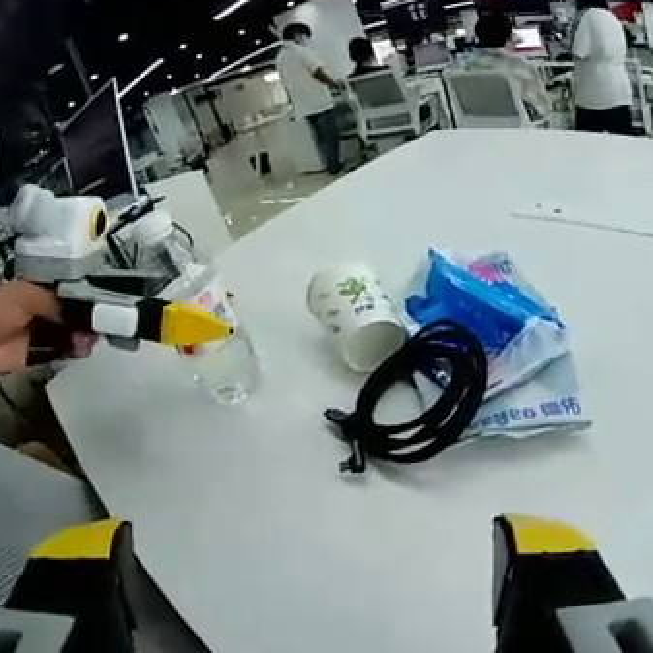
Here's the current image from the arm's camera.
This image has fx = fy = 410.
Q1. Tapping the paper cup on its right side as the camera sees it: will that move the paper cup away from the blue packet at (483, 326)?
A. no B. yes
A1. B. yes

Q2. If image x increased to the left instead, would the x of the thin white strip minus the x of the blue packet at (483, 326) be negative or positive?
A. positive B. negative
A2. B. negative

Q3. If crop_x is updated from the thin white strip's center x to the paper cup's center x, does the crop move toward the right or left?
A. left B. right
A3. A. left

